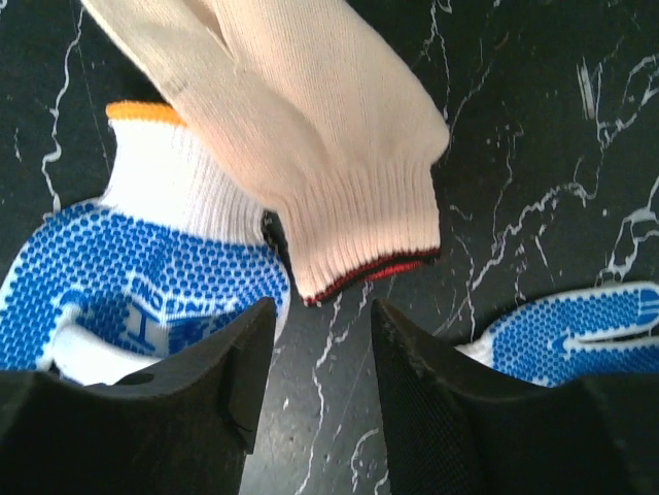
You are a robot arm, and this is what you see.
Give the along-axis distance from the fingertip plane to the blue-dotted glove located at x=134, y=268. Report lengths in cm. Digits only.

2.5

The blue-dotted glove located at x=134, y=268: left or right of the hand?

left

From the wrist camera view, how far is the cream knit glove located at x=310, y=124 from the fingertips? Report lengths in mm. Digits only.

73

